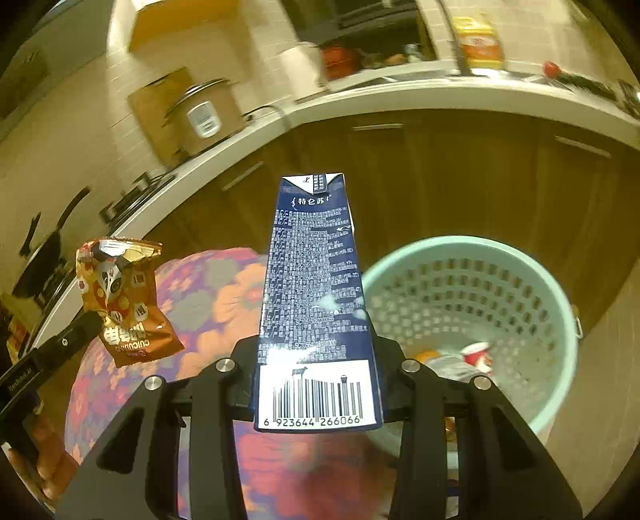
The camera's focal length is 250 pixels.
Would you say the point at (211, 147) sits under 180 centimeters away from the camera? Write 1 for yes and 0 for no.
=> 1
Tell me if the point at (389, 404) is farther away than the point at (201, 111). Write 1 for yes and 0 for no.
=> 0
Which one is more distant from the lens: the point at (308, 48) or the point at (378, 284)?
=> point at (308, 48)
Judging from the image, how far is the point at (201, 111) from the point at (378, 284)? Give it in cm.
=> 76.8
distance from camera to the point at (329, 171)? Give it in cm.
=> 76.0
